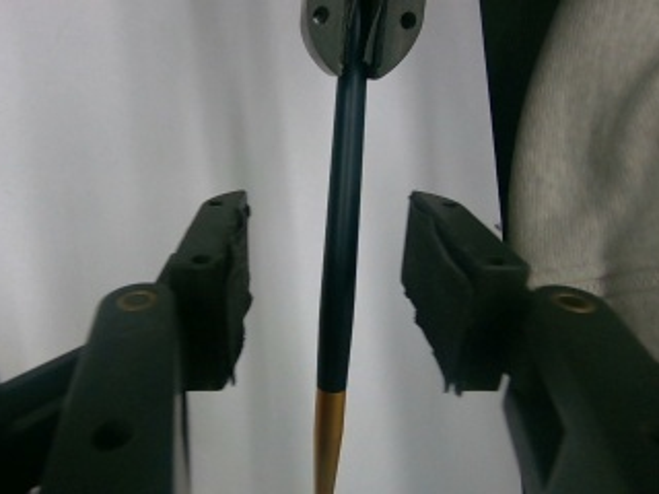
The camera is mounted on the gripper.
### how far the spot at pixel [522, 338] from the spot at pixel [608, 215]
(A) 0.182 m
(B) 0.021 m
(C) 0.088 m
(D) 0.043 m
(A) 0.182 m

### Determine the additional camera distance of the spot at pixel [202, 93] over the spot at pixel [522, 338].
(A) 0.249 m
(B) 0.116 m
(B) 0.116 m

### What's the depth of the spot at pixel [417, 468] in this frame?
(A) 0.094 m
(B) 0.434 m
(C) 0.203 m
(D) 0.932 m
(C) 0.203 m

